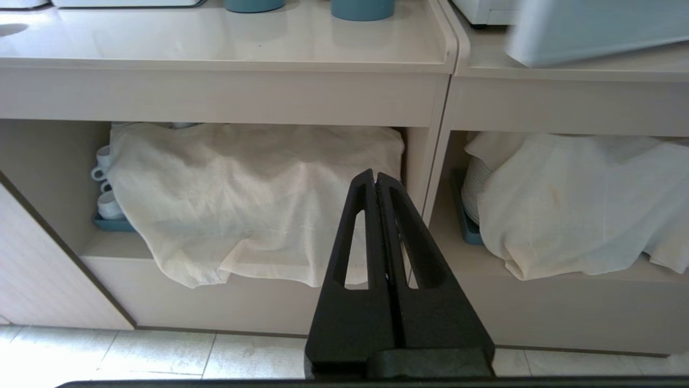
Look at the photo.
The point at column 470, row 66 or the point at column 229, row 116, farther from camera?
point at column 229, row 116
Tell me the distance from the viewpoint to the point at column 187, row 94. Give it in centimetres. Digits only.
53.3
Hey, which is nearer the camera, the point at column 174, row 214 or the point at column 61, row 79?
point at column 61, row 79
